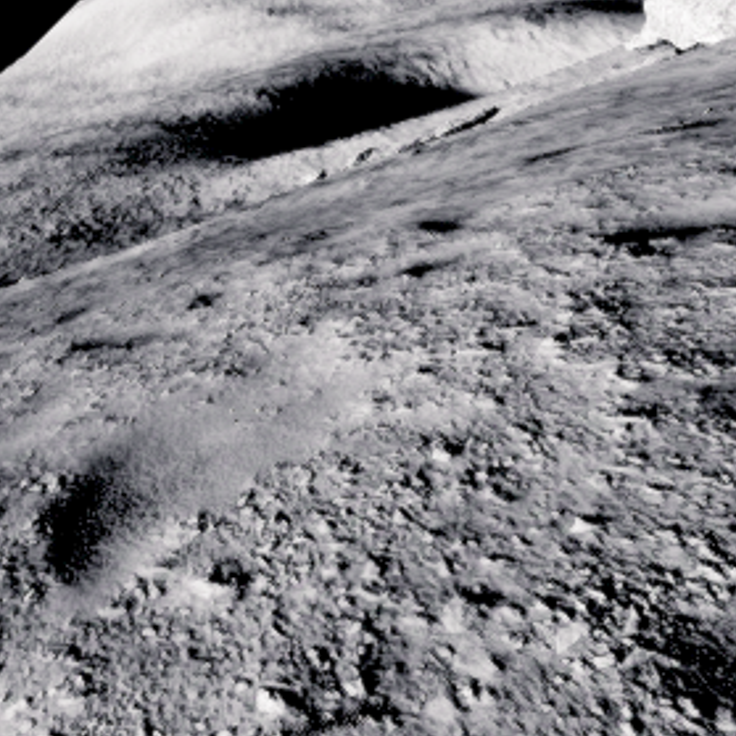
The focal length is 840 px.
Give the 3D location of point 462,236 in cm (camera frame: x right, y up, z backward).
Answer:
(61, 92, -577)

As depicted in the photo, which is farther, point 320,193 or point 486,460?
point 320,193

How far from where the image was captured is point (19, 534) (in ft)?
10.2

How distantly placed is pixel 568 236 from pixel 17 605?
348cm

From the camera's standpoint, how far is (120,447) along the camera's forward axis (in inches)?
148

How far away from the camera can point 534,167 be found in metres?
8.85

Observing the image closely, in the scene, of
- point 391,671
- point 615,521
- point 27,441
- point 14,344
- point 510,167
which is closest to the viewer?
point 391,671

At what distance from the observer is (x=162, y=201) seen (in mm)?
66557

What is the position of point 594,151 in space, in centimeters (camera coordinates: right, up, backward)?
(212, 211, -823)

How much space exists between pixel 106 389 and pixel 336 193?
461 inches

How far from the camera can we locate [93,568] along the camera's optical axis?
2704mm

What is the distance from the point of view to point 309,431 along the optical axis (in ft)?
10.9

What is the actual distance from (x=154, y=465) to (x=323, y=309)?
1.99m

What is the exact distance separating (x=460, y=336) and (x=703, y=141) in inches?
148

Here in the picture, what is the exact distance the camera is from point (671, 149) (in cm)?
656

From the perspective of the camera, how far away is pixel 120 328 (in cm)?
677

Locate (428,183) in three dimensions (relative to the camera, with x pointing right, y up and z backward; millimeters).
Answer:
(867, 2877, -12918)

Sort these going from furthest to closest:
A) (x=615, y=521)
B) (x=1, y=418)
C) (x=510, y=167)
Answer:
1. (x=510, y=167)
2. (x=1, y=418)
3. (x=615, y=521)

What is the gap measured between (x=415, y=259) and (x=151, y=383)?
194 cm

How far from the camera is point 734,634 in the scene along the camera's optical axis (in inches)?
71.6

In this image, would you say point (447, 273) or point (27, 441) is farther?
point (447, 273)

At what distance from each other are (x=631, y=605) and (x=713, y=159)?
4412 millimetres

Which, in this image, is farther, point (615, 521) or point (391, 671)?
point (615, 521)
